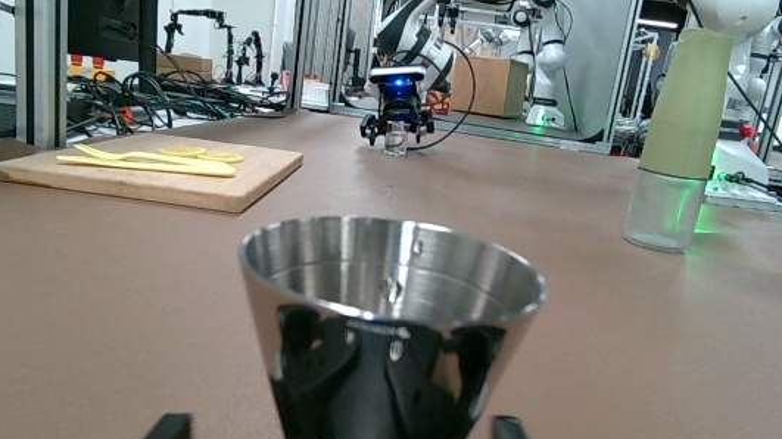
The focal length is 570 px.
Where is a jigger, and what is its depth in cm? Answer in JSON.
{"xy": [389, 371], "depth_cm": 6.9}
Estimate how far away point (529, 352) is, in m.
0.332
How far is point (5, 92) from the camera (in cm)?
78.0
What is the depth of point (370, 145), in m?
1.204
